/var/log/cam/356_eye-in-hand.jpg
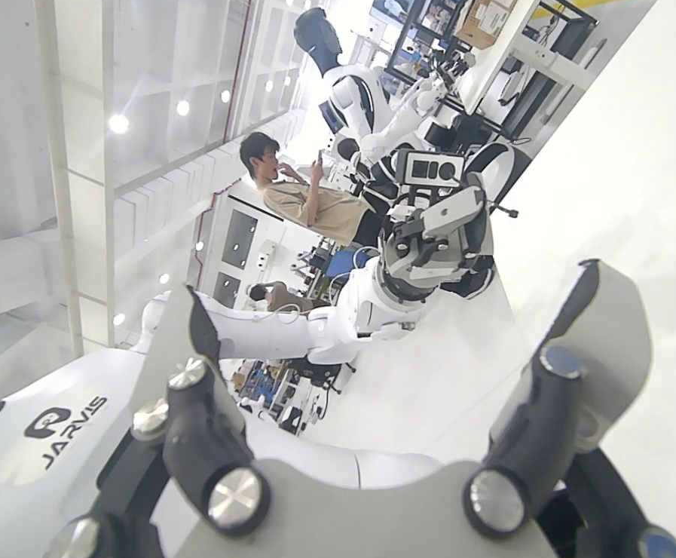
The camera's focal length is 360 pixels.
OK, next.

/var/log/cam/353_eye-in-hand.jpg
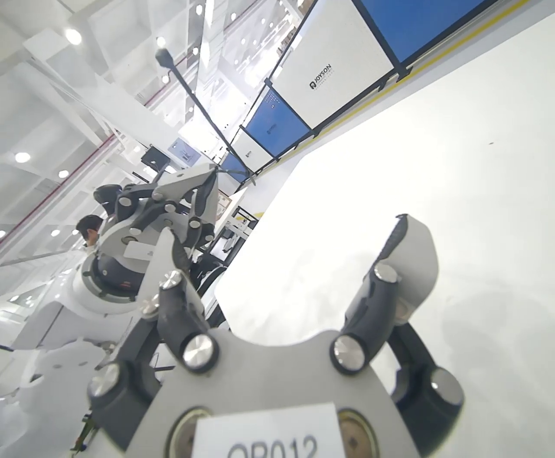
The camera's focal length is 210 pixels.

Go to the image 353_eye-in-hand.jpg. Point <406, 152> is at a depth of 0.31 metres.
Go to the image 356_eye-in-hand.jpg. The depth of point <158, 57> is 4.03 metres.
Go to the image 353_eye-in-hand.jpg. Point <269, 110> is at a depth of 3.24 metres.
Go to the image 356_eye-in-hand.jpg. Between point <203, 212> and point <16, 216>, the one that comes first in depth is point <16, 216>.
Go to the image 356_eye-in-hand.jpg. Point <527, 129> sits 2.09 metres from the camera.
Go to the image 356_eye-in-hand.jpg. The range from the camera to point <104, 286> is 4.44 metres.
